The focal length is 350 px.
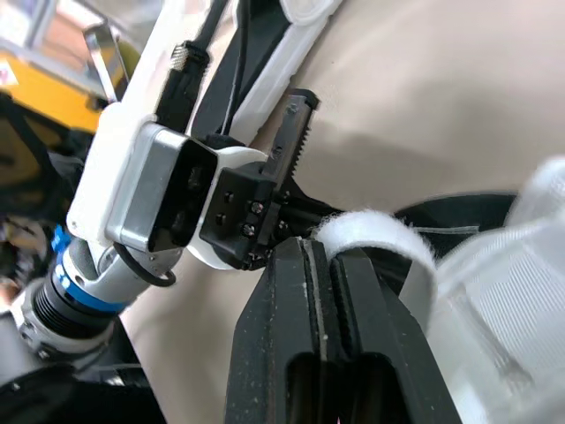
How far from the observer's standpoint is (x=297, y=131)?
15.9cm

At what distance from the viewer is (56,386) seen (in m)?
0.24

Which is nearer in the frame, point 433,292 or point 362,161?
point 433,292

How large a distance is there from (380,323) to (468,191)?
0.13 meters

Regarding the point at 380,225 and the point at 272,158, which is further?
the point at 272,158

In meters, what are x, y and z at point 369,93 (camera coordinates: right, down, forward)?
(0.057, -0.081, 0.230)

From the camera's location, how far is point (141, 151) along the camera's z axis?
0.11 metres

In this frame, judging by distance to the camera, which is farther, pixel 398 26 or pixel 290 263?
pixel 398 26

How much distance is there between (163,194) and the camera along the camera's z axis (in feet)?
0.37

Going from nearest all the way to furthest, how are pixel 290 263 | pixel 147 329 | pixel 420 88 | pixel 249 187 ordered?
pixel 290 263
pixel 249 187
pixel 420 88
pixel 147 329

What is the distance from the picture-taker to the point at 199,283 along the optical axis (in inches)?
11.15

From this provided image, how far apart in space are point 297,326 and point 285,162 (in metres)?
0.11

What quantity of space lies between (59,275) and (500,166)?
26.0 cm

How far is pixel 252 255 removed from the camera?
0.497 feet

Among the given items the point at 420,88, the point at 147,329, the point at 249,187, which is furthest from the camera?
the point at 147,329

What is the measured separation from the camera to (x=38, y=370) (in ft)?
0.75

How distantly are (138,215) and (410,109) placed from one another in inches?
6.52

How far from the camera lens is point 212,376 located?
0.769 feet

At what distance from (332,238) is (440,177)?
0.12 metres

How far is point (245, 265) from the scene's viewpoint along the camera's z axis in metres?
0.16

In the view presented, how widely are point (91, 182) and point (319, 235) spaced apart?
0.08 m

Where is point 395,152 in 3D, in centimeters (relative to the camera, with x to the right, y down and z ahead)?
(6.5, -3.6, 20.0)

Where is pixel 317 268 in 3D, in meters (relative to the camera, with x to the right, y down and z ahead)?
(0.007, 0.011, 0.073)
